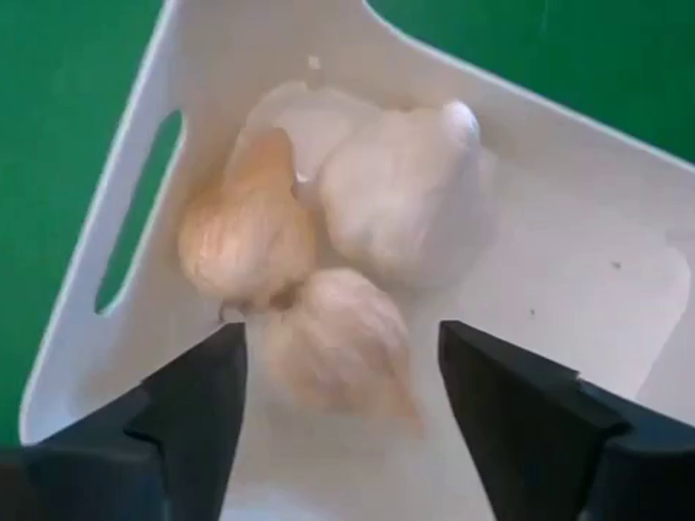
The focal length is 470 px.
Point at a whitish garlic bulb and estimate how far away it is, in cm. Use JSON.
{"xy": [336, 339], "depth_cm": 13.4}
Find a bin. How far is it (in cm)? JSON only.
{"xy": [608, 281], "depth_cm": 17.8}
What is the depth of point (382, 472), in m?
0.194
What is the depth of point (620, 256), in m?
0.177
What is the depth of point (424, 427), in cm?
19.0
